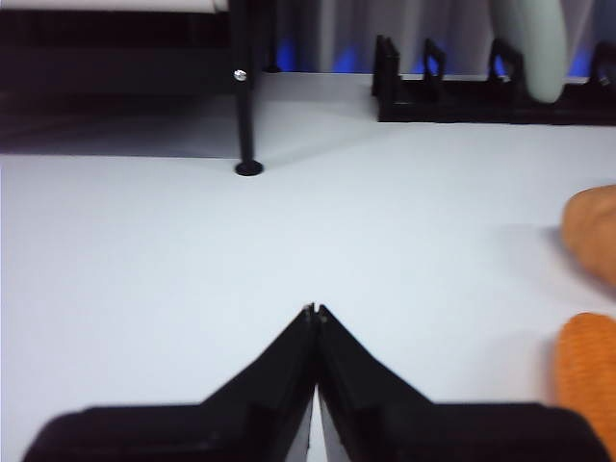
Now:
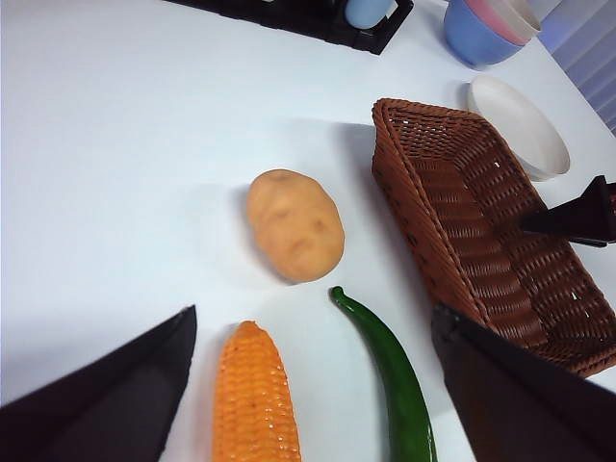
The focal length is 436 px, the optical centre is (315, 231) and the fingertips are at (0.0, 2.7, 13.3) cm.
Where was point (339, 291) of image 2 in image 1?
out of view
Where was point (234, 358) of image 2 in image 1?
[576, 328]
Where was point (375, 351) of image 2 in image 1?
out of view
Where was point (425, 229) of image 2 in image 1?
out of view
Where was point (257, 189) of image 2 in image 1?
[572, 205]
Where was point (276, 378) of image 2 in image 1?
out of view
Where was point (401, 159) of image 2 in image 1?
out of view
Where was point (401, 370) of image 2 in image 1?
out of view
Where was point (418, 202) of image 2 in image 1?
out of view
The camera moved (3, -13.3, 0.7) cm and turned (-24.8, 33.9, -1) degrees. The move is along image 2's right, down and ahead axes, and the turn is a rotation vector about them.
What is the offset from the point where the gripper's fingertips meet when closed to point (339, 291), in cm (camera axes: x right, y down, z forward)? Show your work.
Match in image 1: out of view, so can't triangulate
Depth by eye ≈ 34.6 cm
Right of the camera = (x - centre x) * depth / focal length = (339 - 315) * 34.6 / 436 = 1.9 cm
Down from the camera = (y - centre y) * depth / focal length = (291 - 231) * 34.6 / 436 = 4.8 cm
From the fingertips = (right, down, depth) - fingertips = (1.9, 4.8, 34.6) - (0.0, 2.7, 13.3) = (1.9, 2.1, 21.3) cm
Between the fingers? no
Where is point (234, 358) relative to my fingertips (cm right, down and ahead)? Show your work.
Match in image 1: (576, 328)
Lens distortion: small
With the camera's turn undone = (576, 328) rotated by (24.8, -33.9, 1) degrees = (289, 132)
Shift in y = 132 - 358 = -226 px
Pixels from centre = 132 - 231 = -99 px
Depth = (focal length * move down - pixels from centre * move ahead) / shift = (436 * (-13.3) - (-99) * 0.7) / (-226) = (-5798.8 - (-69.3)) / (-226) = -5729.5 / (-226) = 25.4 cm
Right of the camera = (x - centre x) * depth / focal length = (234 - 315) * 25.4 / 436 = -4.7 cm
Down from the camera = (y - centre y) * depth / focal length = (358 - 231) * 25.4 / 436 = 7.4 cm
From the fingertips = (right, down, depth) - fingertips = (-4.7, 7.4, 25.4) - (0.0, 2.7, 13.3) = (-4.7, 4.7, 12.1) cm
Between the fingers? no
